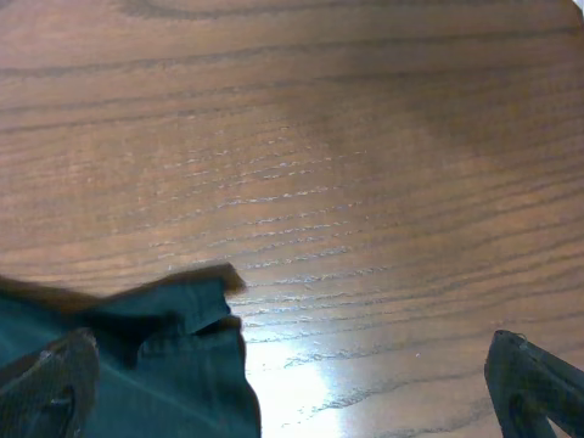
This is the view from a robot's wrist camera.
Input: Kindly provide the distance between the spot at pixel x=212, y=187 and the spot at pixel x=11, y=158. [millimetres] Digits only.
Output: 125
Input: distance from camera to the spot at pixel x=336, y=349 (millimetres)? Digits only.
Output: 198
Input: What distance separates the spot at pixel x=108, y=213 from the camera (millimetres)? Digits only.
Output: 217
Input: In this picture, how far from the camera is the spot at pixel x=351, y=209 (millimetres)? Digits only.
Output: 193
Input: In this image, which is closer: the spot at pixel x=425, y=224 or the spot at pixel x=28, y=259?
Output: spot at pixel x=425, y=224
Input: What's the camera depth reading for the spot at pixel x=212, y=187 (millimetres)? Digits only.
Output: 205
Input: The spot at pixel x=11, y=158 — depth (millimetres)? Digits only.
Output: 227
